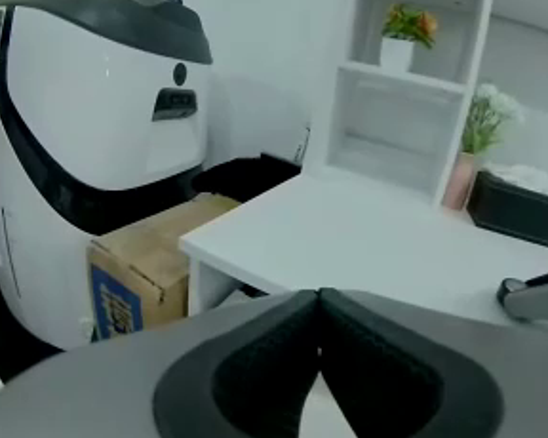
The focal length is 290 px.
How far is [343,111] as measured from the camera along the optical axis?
65.5cm

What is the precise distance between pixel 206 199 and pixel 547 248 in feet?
2.30

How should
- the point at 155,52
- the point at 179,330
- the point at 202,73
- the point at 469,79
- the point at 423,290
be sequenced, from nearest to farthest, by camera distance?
the point at 179,330 → the point at 423,290 → the point at 469,79 → the point at 155,52 → the point at 202,73

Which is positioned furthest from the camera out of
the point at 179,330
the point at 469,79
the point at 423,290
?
the point at 469,79

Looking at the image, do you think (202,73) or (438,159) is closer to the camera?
(438,159)

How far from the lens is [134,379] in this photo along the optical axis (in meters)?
0.06

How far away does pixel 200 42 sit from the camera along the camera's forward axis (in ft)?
2.13

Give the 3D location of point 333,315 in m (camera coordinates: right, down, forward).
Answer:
(0.020, 0.034, 0.099)

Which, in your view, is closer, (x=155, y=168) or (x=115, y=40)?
(x=115, y=40)

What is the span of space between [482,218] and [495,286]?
0.23m

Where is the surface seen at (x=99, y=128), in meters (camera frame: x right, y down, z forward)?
(-0.333, -0.155, 0.491)

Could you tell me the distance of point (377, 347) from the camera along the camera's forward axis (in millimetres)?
78

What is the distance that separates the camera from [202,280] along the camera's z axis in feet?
1.19

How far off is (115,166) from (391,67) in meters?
0.59

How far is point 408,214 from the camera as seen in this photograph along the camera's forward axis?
491 mm

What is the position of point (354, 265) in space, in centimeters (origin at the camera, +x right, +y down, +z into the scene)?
(9.0, 5.5, 32.1)

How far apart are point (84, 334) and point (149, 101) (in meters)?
0.55

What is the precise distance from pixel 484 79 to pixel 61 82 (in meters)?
0.95

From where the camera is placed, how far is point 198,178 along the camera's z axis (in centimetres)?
63.7

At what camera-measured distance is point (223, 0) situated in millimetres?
814

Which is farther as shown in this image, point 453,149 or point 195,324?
point 453,149

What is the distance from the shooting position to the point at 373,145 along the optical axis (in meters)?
0.74

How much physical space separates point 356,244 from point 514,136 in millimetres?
607
